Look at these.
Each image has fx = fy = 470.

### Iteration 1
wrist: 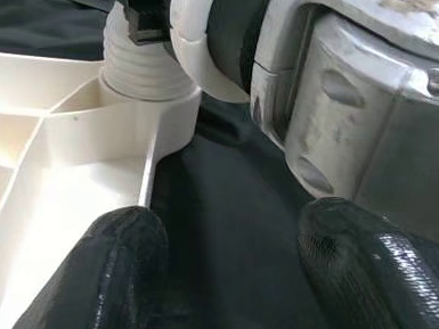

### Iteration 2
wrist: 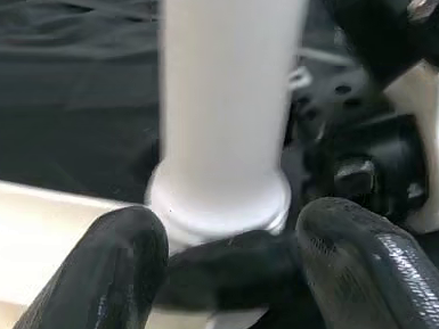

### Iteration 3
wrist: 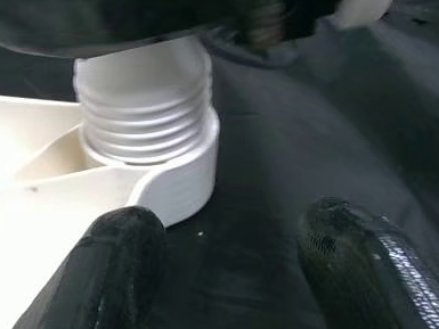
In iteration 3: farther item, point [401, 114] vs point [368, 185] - point [401, 114]
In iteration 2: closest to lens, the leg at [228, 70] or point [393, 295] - point [393, 295]
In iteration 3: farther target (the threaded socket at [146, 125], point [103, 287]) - the threaded socket at [146, 125]
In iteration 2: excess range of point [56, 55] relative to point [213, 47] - 29.5 centimetres
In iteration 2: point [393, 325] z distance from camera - 6.1 centimetres
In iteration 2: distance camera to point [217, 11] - 13.4 centimetres
